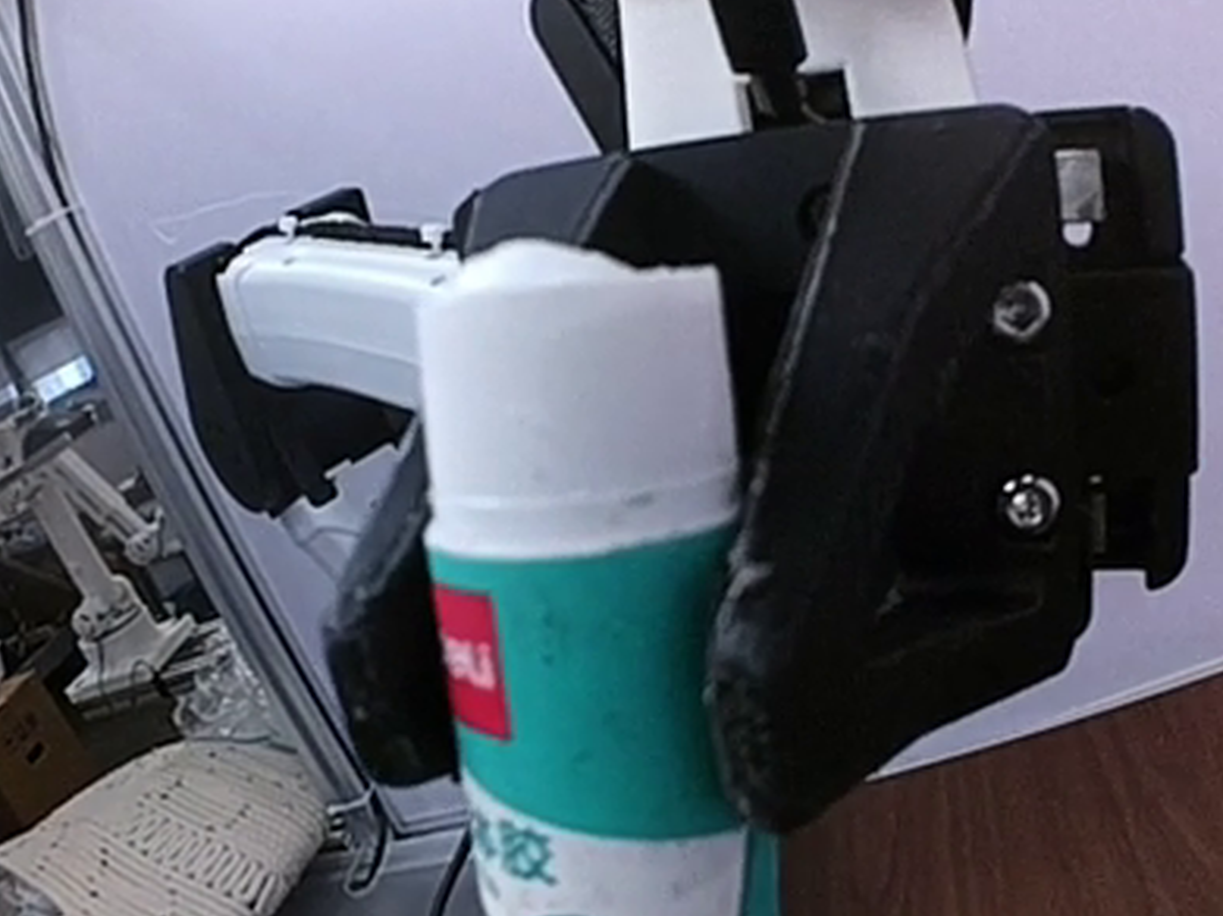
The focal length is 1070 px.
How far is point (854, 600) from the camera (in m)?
0.065
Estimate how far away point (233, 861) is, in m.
0.718
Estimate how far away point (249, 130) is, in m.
0.601
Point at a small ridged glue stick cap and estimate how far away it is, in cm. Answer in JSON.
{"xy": [581, 428], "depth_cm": 6.2}
